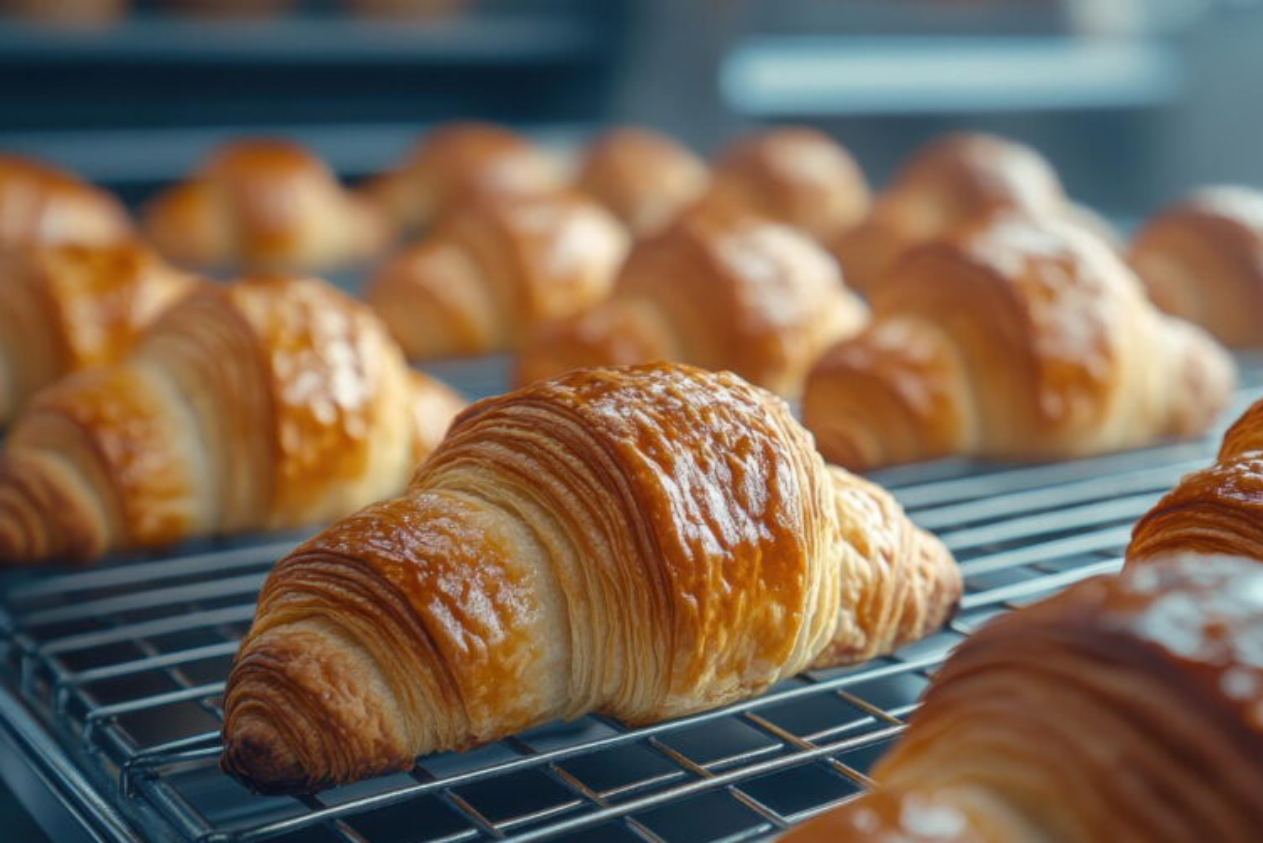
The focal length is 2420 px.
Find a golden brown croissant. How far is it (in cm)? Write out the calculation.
Position in the image: (574, 581)
Opposite edges: (232, 673), (888, 498)
Apparent span = sqrt((888 - 232)^2 + (673 - 498)^2) = 679 px
Actual span ≈ 12.0 cm
Distance = focal length * actual span / apparent span = 2420 * 12.0 / 679 = 42.8 cm
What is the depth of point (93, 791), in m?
0.41
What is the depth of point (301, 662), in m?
0.41
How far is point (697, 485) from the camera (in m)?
0.43
